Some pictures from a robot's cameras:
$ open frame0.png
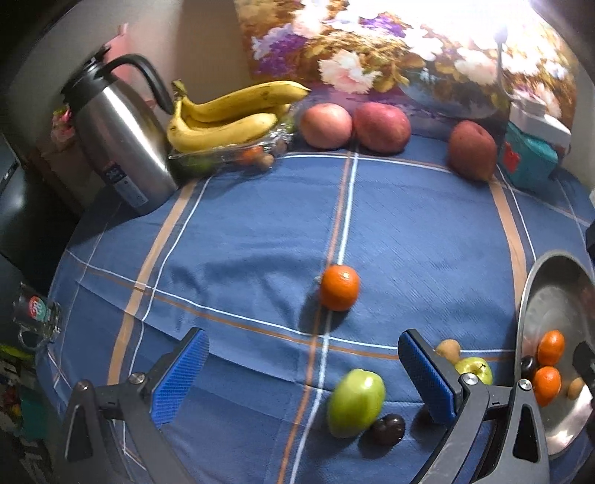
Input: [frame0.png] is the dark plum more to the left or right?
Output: Right.
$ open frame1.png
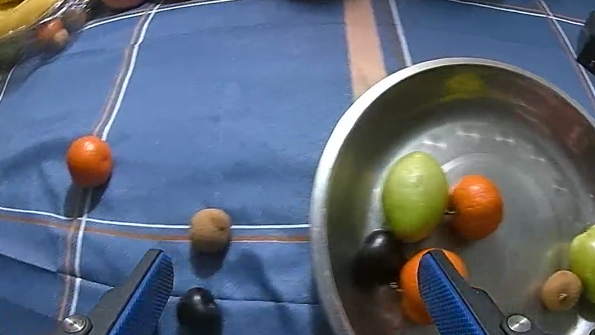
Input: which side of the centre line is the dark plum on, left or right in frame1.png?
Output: Left.
